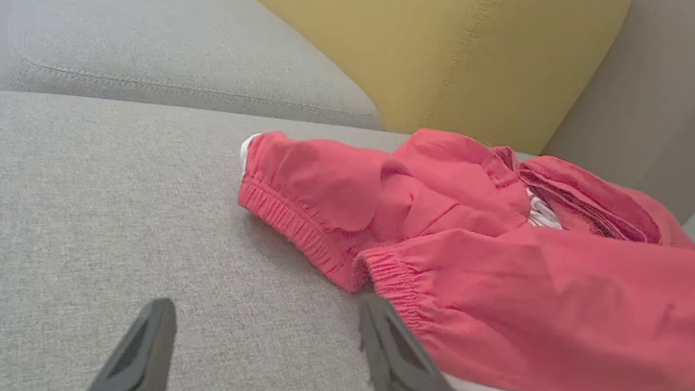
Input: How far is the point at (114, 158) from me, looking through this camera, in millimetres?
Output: 296
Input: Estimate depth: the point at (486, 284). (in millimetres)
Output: 229
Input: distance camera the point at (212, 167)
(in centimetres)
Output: 32.8
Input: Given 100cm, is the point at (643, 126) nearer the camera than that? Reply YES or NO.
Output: YES.
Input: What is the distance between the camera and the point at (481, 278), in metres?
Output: 0.230
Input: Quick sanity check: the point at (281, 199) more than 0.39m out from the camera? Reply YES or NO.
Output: NO.
